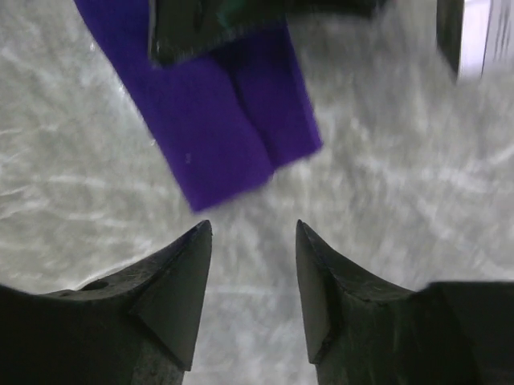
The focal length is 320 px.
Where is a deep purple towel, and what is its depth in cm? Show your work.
Position in the image: (227, 114)
Endpoints: (139, 108), (284, 26)
Size in the image = √((284 − 139)² + (108 − 26)²) = 167 px
Real size ≈ 11.0 cm
Distance = focal length × real size / size in the image = 320 × 11.0 / 167 = 21.1 cm
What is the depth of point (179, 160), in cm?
20.0
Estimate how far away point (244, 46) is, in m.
0.211
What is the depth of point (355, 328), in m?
0.052
